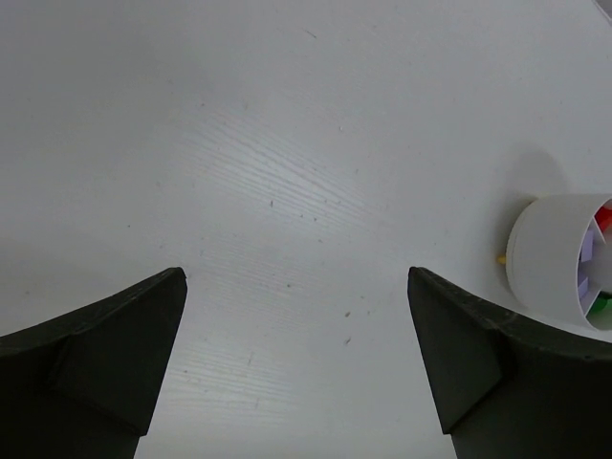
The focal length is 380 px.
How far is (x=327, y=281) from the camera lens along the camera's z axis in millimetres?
346

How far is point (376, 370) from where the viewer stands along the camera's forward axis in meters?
0.382

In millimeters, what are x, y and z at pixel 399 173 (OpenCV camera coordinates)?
(90, -61, 372)

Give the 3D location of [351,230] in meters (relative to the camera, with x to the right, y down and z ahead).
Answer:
(0.040, -0.004, 0.353)

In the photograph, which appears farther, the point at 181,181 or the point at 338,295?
the point at 338,295

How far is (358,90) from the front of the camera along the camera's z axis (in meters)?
0.342

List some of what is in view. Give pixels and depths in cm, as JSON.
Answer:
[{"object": "dish", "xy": [545, 252], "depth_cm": 38.8}]

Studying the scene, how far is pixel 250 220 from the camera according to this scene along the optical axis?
308 millimetres

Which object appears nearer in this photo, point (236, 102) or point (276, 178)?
point (236, 102)

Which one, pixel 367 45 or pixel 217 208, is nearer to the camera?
pixel 217 208

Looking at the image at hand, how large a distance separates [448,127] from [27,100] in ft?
1.203

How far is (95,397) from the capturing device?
90 mm

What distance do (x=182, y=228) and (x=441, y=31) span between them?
324mm

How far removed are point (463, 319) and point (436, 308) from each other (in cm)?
2.0

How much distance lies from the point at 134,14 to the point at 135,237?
0.155 m

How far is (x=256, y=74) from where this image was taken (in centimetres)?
29.9

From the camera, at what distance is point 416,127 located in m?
0.377

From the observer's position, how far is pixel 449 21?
38.5cm
